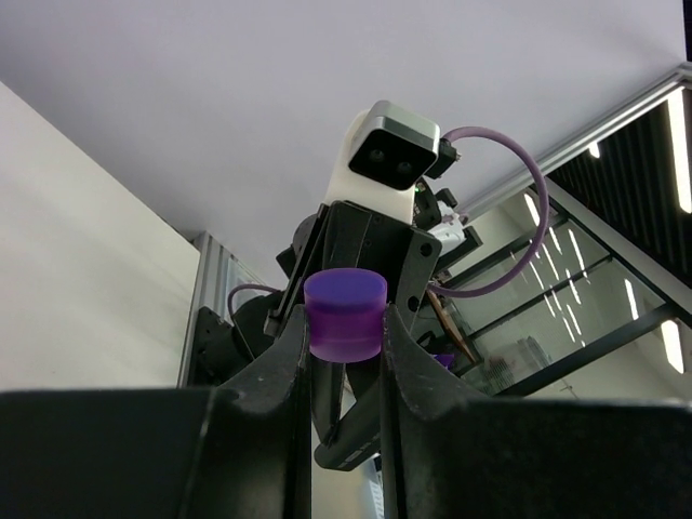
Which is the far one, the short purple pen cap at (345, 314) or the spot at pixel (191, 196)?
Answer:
spot at pixel (191, 196)
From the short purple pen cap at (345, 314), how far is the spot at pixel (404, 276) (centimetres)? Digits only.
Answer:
12.3
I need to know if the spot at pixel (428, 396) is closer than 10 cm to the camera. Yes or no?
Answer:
yes
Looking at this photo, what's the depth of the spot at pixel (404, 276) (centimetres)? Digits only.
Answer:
24.2
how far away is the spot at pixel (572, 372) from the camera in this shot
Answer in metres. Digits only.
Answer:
4.089
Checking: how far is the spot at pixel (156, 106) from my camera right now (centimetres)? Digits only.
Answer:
66.7
